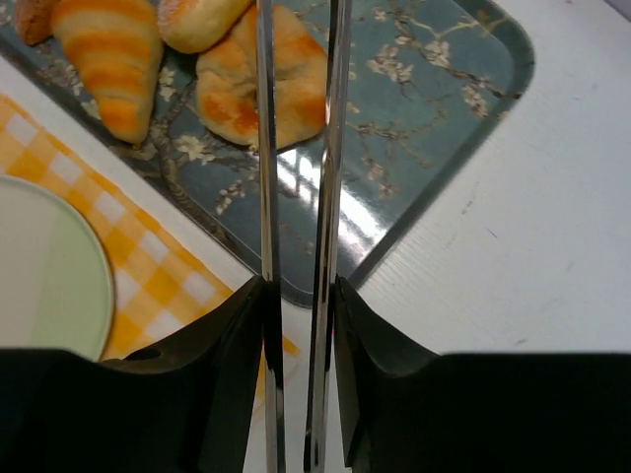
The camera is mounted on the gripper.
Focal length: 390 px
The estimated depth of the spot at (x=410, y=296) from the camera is 334 millimetres.
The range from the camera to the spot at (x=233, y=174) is 330 millimetres.
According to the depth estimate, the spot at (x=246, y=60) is 291 millimetres from the camera.
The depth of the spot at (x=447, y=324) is 334 millimetres.
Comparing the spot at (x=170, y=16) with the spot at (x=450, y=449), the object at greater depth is the spot at (x=170, y=16).
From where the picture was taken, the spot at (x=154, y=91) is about 324 millimetres away.
